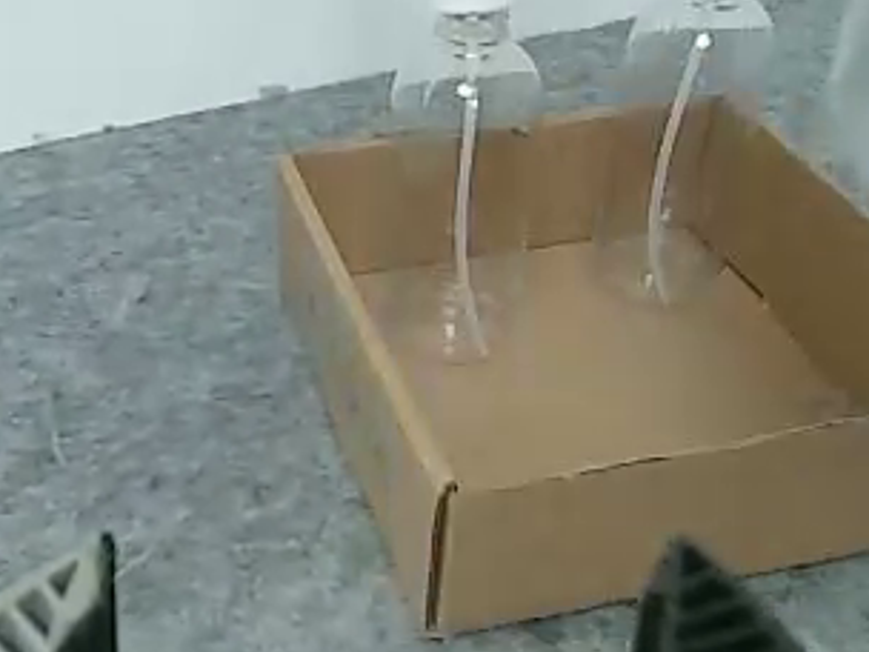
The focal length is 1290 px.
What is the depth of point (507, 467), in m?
0.370
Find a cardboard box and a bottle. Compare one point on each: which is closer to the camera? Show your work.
Cardboard box: pixel (575, 493), depth ≈ 29.5 cm
Bottle: pixel (701, 44), depth ≈ 38.2 cm
Comparison: 29.5 < 38.2
Closer to the camera: cardboard box
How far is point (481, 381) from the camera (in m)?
0.400
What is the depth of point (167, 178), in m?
0.504
